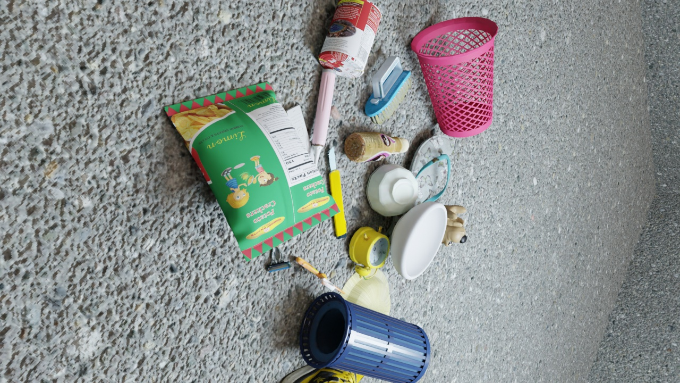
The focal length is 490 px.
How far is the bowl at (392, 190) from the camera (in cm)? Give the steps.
Edges: (366, 190), (418, 190)
Actual span parallel to the image plane ≈ 11.2 cm
Span in the image = 418 - 366 = 52 px
Depth = focal length × actual span / span in the image = 490 × 11.2 / 52 = 105.5 cm
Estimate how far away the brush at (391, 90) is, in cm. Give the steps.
Edges: (401, 64), (365, 114)
Actual span parallel to the image plane ≈ 12.7 cm
Span in the image = √((401 - 365)² + (114 - 64)²) = 62 px
Depth = focal length × actual span / span in the image = 490 × 12.7 / 62 = 100.4 cm
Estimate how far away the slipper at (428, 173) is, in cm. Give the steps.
Edges: (435, 134), (429, 201)
Actual span parallel to the image plane ≈ 15.5 cm
Span in the image = √((435 - 429)² + (201 - 134)²) = 67 px
Depth = focal length × actual span / span in the image = 490 × 15.5 / 67 = 113.4 cm
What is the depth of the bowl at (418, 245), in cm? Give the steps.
Edges: (440, 203), (404, 277)
Actual span parallel to the image plane ≈ 17.8 cm
Span in the image = √((440 - 404)² + (277 - 203)²) = 82 px
Depth = focal length × actual span / span in the image = 490 × 17.8 / 82 = 106.4 cm
